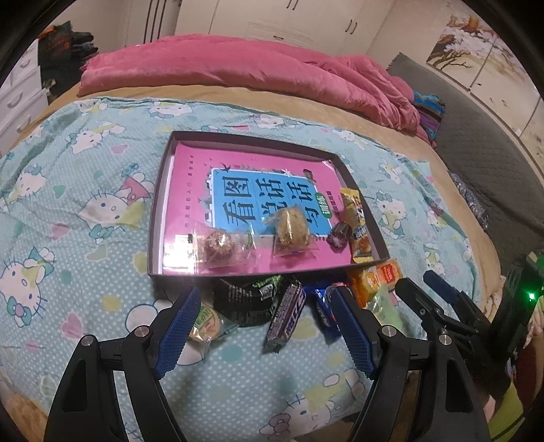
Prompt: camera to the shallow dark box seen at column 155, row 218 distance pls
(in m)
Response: 0.199 m

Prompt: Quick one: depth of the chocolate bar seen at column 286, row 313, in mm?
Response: 183 mm

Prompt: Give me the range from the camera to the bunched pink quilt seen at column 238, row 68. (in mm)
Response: 463 mm

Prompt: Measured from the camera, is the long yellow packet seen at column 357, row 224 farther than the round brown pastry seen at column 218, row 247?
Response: yes

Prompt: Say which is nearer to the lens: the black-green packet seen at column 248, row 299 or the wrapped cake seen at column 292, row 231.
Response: the black-green packet

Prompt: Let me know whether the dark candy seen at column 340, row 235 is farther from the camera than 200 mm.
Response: yes

